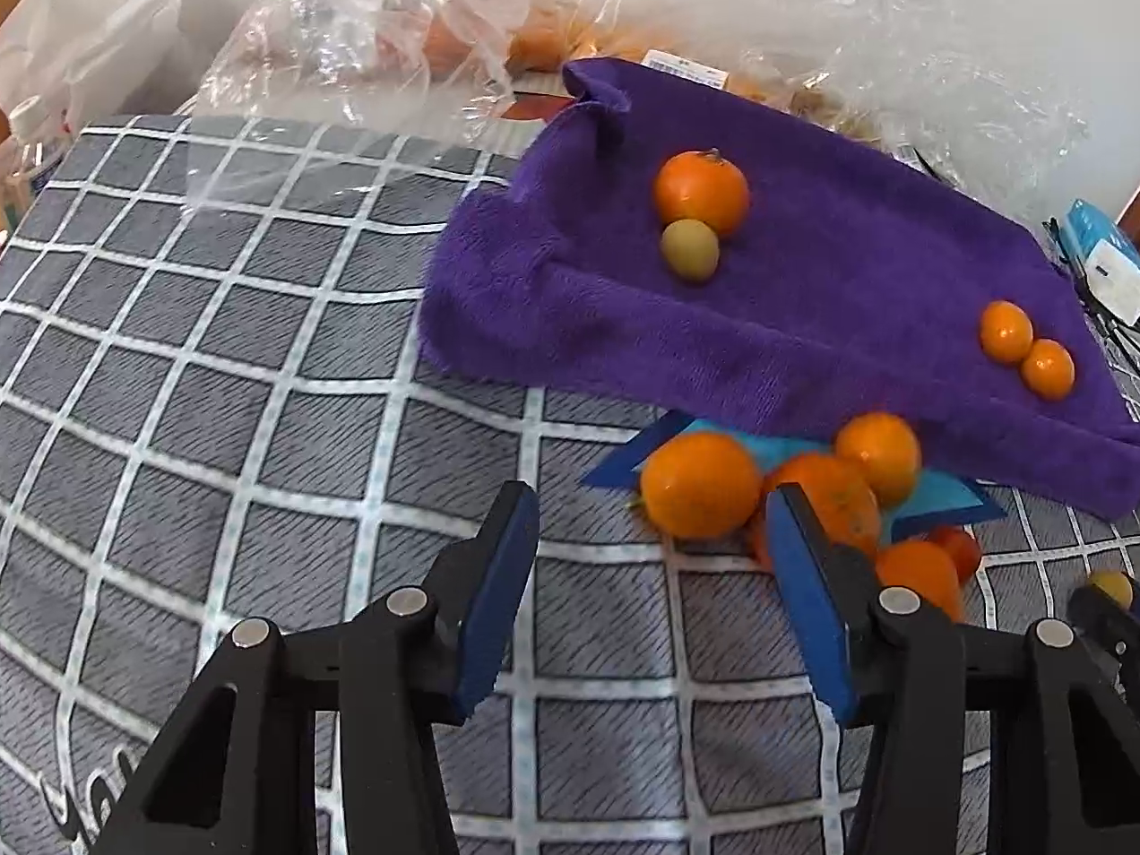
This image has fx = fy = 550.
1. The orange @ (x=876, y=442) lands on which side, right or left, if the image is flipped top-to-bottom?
Right.
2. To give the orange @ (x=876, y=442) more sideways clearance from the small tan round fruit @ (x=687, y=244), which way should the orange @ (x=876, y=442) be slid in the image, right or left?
Right.
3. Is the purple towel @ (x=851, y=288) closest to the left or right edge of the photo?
Right.
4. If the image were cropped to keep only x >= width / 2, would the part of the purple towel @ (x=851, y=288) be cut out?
No.
